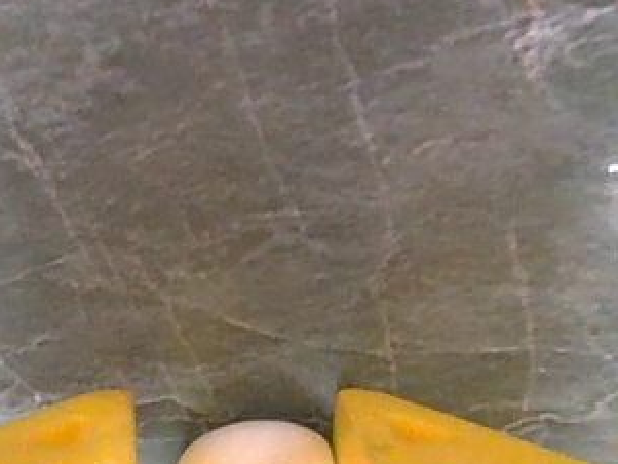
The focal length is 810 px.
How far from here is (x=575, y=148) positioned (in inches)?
2.99

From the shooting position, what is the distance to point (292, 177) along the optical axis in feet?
0.262

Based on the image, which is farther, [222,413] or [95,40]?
[222,413]

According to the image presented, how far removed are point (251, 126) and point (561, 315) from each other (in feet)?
0.122

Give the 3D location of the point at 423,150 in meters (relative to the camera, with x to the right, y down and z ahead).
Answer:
(0.011, -0.008, 0.077)

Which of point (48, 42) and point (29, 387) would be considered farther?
point (29, 387)

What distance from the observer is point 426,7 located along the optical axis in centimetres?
6.9

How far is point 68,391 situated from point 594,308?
0.197 feet

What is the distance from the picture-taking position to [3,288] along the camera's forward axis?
0.090 meters

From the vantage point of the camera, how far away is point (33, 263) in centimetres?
8.8

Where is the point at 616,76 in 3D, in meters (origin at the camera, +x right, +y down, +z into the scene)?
(0.027, -0.014, 0.072)

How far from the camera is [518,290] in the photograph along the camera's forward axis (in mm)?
85

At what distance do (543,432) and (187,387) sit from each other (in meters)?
0.040

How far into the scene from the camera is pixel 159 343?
9.3 cm

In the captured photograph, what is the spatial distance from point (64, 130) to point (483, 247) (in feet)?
0.143

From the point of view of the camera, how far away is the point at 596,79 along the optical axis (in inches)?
2.84

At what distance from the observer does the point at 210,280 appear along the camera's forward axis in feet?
0.286

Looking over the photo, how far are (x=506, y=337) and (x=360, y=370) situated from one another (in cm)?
1.6

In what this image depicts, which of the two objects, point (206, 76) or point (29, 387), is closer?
point (206, 76)

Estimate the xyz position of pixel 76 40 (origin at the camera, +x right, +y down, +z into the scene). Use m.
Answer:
(-0.022, -0.018, 0.073)
